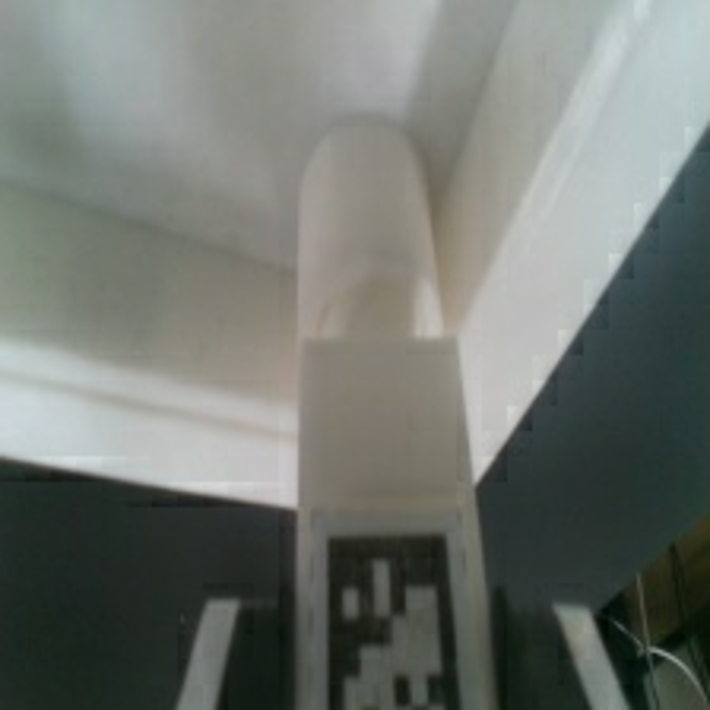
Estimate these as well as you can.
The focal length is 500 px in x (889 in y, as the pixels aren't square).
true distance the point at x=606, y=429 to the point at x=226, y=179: 6.1 in
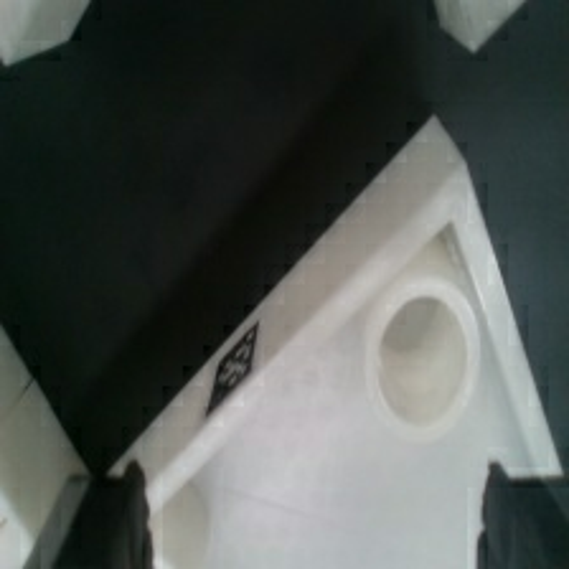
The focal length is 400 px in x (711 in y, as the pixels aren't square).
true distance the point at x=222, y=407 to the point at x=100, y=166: 2.6 in
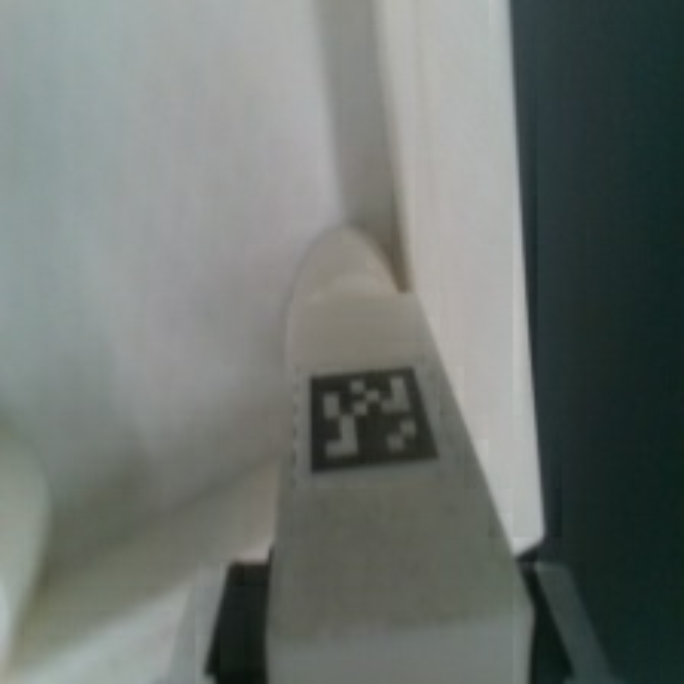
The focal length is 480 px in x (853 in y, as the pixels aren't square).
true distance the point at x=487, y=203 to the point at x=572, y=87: 1.8 in
